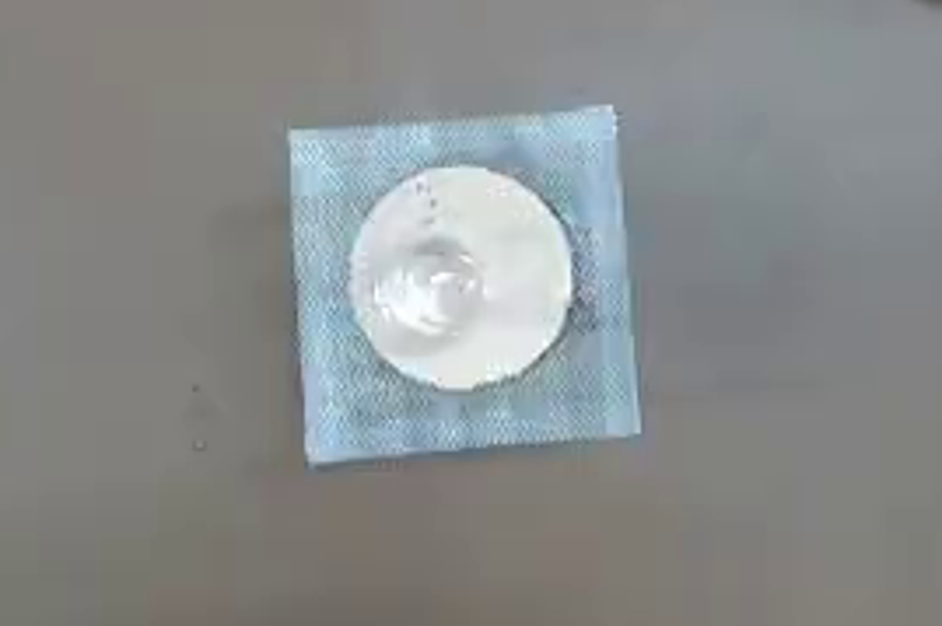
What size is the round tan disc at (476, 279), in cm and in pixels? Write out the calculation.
True size ≈ 8.2 cm
Opposite edges: (351, 279), (572, 279)
Size in pixels = 572 − 351 = 221 px
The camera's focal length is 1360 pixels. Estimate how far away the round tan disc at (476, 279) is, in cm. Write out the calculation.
Depth = focal length × true size ÷ size in pixels = 1360 × 8.2 ÷ 221 = 50.5 cm
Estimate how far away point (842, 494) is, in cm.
62.7
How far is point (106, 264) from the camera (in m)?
0.644
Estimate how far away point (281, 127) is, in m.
0.641
